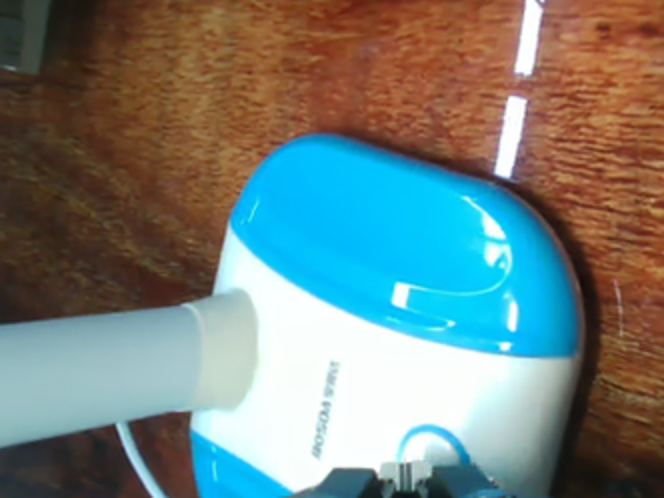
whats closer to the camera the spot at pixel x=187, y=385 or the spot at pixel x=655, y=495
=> spot at pixel x=655, y=495
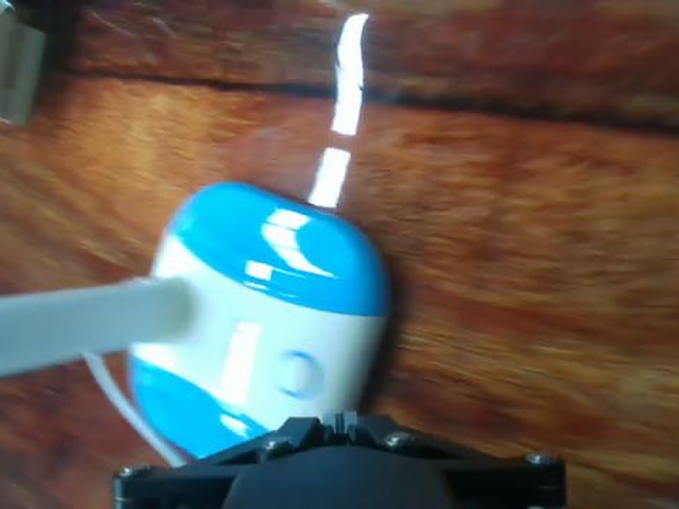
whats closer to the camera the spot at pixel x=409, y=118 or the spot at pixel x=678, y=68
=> spot at pixel x=678, y=68
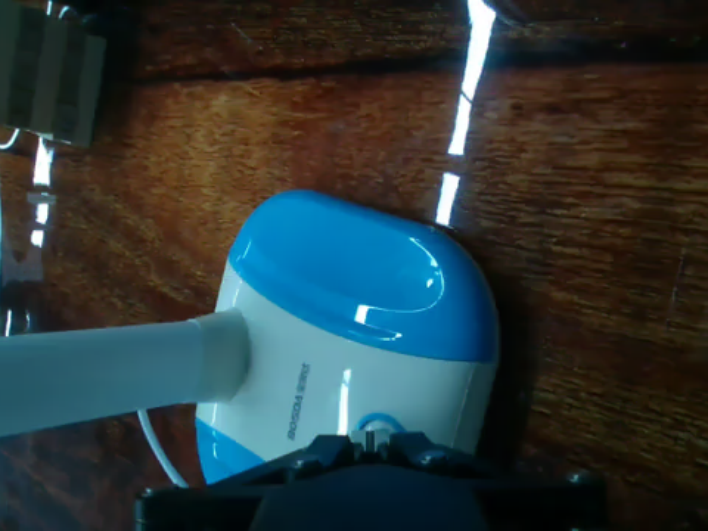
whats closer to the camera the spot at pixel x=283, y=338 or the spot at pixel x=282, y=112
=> spot at pixel x=283, y=338
